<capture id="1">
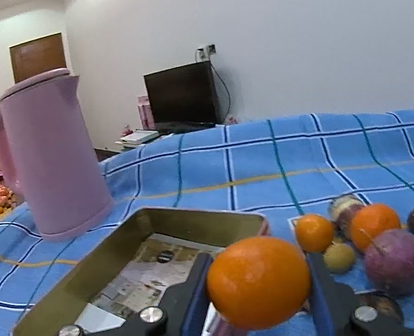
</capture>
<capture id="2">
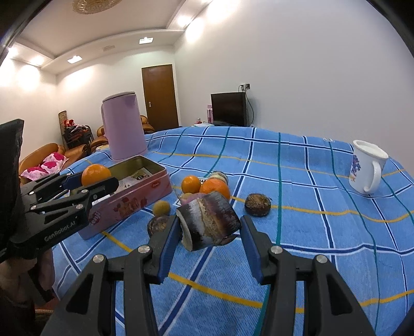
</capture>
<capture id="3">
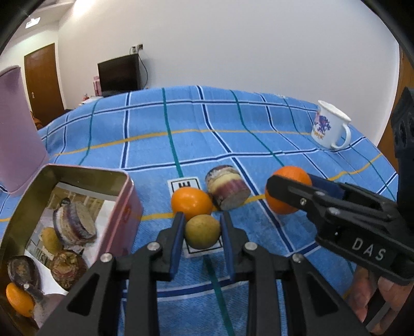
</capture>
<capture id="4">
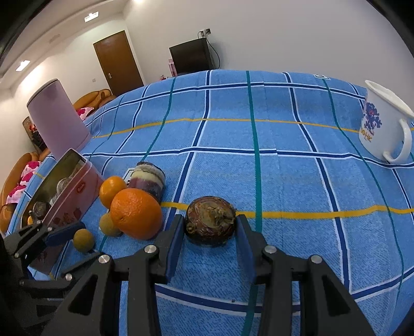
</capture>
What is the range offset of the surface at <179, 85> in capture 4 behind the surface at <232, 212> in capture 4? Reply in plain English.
I'd say 0.168 meters.
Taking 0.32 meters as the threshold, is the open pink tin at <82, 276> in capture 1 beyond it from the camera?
No
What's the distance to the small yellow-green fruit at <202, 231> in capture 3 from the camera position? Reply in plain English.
The depth is 0.100 meters.
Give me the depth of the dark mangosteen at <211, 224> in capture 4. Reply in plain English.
The dark mangosteen at <211, 224> in capture 4 sits about 0.107 meters away.
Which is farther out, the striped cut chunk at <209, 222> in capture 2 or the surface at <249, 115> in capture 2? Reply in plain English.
The surface at <249, 115> in capture 2, by depth.
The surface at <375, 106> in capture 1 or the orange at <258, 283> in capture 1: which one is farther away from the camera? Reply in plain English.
The surface at <375, 106> in capture 1, it's more distant.
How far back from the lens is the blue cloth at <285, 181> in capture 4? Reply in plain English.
Its depth is about 0.143 meters.
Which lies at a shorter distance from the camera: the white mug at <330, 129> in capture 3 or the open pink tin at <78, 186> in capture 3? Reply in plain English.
The closer one is the open pink tin.
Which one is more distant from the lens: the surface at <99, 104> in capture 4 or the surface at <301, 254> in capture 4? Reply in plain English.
The surface at <99, 104> in capture 4, I'd say.
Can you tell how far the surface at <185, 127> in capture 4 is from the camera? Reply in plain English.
Approximately 0.243 meters.
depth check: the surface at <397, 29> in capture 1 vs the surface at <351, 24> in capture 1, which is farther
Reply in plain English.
The farther one is the surface at <351, 24> in capture 1.
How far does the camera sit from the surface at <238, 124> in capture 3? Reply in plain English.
Looks like 0.307 meters.
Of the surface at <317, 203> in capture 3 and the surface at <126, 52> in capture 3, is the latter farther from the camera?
Yes
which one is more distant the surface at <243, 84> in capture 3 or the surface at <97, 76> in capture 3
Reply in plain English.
The surface at <97, 76> in capture 3 is the farther one.
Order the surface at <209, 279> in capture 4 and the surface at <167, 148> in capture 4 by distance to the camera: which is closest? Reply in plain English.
That would be the surface at <209, 279> in capture 4.
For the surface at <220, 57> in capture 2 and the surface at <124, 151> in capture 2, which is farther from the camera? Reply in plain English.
The surface at <220, 57> in capture 2 sits farther back.
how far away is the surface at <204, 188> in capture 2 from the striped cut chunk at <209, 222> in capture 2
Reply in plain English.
It's about 0.130 meters.
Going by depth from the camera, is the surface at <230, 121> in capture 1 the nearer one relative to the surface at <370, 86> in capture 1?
No
